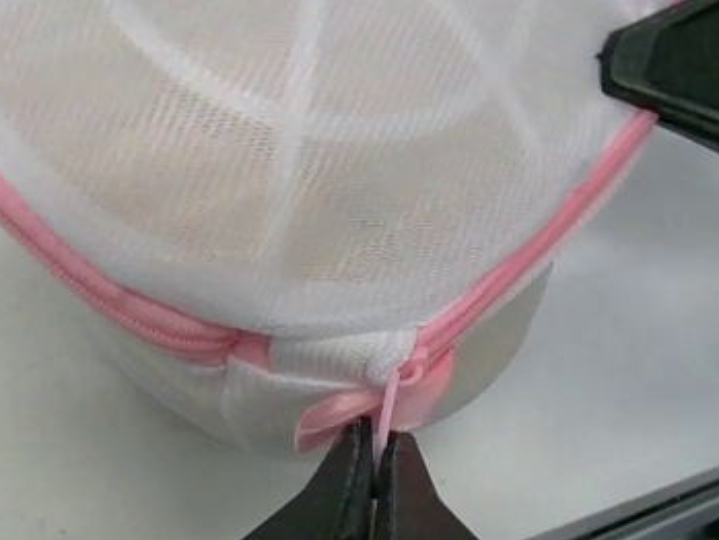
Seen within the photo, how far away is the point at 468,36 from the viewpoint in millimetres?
154

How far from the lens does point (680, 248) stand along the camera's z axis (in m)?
0.446

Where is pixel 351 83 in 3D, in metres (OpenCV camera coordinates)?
(-0.001, -0.032, 0.143)

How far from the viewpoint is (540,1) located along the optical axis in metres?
0.164

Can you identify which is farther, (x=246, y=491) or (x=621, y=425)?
(x=621, y=425)

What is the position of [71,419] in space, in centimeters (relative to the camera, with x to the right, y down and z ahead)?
(-9.1, 4.7, 25.6)

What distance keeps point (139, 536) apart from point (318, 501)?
17.3cm

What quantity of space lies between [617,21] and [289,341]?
105 millimetres

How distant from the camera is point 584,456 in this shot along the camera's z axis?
14.27 inches

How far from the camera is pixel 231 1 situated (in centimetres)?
14.2

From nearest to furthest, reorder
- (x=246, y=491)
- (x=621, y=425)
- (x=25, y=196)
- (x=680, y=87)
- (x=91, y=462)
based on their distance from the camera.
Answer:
(x=25, y=196), (x=680, y=87), (x=91, y=462), (x=246, y=491), (x=621, y=425)

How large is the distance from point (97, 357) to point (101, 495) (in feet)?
0.146

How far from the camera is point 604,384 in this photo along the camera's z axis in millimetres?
383

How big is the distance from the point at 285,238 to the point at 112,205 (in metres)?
0.028

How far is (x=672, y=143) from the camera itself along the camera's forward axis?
0.470 m

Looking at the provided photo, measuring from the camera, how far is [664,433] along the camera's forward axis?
395 millimetres

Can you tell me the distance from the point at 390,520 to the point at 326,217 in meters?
0.059

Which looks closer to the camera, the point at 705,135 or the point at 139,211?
the point at 139,211

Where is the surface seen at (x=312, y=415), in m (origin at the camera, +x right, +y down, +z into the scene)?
(-0.008, 0.026, 0.140)

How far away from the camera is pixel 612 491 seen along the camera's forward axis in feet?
1.198

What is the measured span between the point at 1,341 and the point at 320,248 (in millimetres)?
156

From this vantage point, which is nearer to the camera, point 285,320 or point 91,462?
point 285,320

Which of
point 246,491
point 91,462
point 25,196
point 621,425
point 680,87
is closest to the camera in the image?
point 25,196
